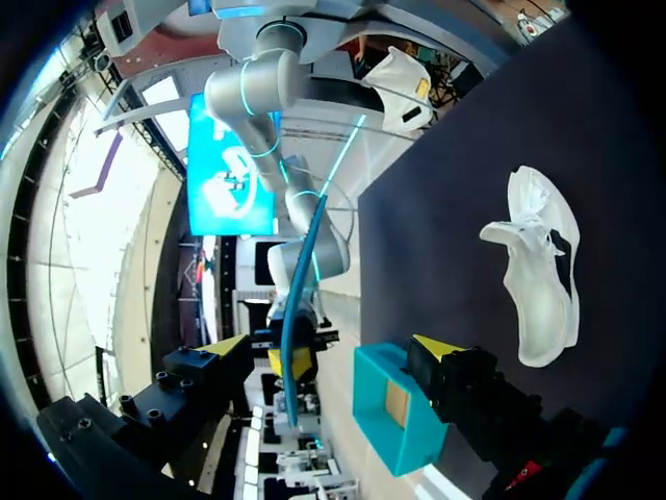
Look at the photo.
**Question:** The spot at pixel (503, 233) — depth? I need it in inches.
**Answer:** 7.9 in

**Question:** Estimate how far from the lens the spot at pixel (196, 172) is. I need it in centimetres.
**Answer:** 123.6 cm

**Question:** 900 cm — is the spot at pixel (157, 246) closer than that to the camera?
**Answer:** Yes

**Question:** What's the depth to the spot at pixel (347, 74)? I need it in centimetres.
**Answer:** 143.2 cm

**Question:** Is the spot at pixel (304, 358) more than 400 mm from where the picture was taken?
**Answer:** No

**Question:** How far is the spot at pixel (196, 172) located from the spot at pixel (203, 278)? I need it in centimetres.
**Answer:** 524.5 cm

